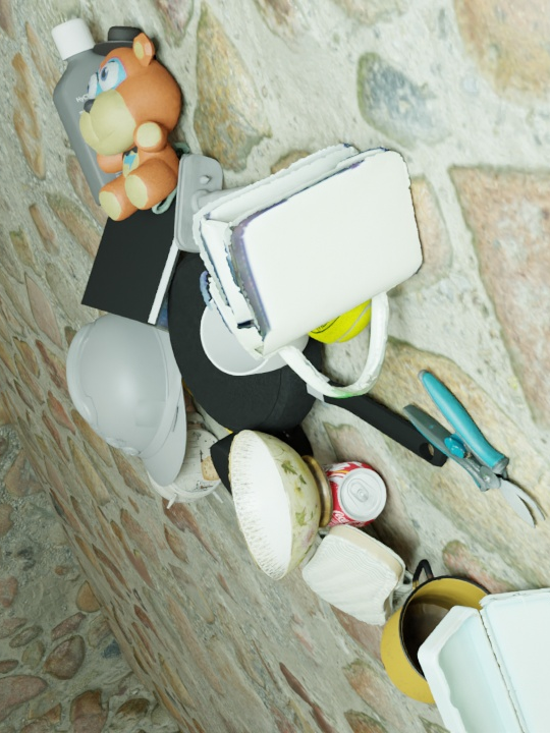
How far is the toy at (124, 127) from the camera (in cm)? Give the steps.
Opposite edges: (110, 50), (152, 209)
True size across the line of sight ≈ 15.4 cm
Apparent size = √((152 − 110)² + (209 − 50)²) = 164 px
Focal length ≈ 930 px
Depth = focal length × true size ÷ apparent size = 930 × 15.4 ÷ 164 = 87.3 cm
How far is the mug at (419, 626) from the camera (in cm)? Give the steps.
Opposite edges: (461, 576), (403, 694)
True size across the line of sight ≈ 12.1 cm
Apparent size = √((461 − 403)² + (694 − 576)²) = 131 px
Depth = focal length × true size ÷ apparent size = 930 × 12.1 ÷ 131 = 85.9 cm
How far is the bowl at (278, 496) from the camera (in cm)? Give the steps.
Opposite edges: (248, 430), (281, 579)
True size across the line of sight ≈ 14.5 cm
Apparent size = √((281 − 248)² + (579 − 430)²) = 153 px
Depth = focal length × true size ÷ apparent size = 930 × 14.5 ÷ 153 = 88.1 cm
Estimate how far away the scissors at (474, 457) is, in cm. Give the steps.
Opposite edges: (419, 373), (543, 518)
True size across the line of sight ≈ 15.1 cm
Apparent size = √((543 − 419)² + (518 − 373)²) = 191 px
Depth = focal length × true size ÷ apparent size = 930 × 15.1 ÷ 191 = 73.5 cm
